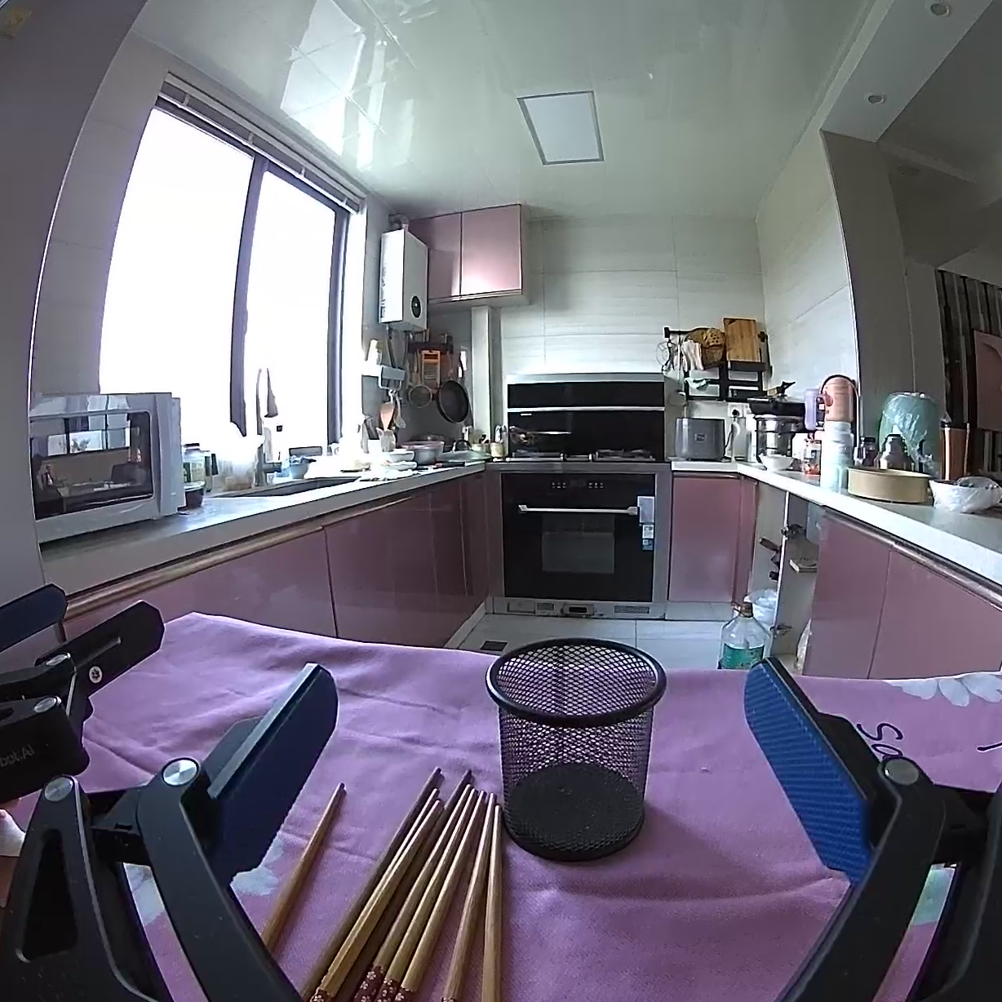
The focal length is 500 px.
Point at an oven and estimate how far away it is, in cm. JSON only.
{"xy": [586, 533], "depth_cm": 243.2}
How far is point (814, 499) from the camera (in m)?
1.21
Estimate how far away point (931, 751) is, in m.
0.25
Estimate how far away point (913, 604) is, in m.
0.70
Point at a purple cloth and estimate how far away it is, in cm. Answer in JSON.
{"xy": [695, 923], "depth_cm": 16.8}
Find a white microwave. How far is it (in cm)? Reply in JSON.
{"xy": [119, 474], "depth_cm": 67.7}
